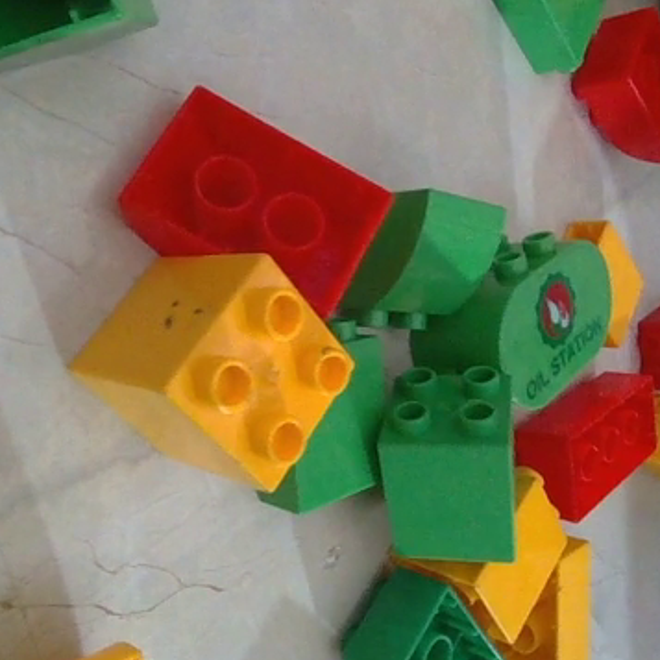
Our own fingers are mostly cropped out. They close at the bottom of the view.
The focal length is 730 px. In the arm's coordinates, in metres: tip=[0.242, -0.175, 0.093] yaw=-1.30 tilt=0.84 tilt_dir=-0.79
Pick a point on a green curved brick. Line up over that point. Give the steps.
Green curved brick: pixel (548, 318)
Spot straight below the gripper: (58, 520)
Offset right in the image ≈ 0.128 m
Offset up in the image ≈ 0.038 m
Image right, in the arm's axes = (cos(yaw), sin(yaw)) = (cos(-1.30), sin(-1.30)) = (0.267, -0.964)
Image up, in the arm's axes = (-sin(yaw), cos(yaw)) = (0.964, 0.267)
Move = offset right × image right + offset up × image up = 0.128 × (0.267, -0.964) + 0.038 × (0.964, 0.267) = (0.071, -0.113) m
Target = tip + move = (0.242, -0.175) + (0.071, -0.113) = (0.313, -0.288) m
Length of the move = √(0.071² + (-0.113)²) = 0.133 m
Lined up before moving (within 0.02 m)? 0.133 ≥ 0.02, so no
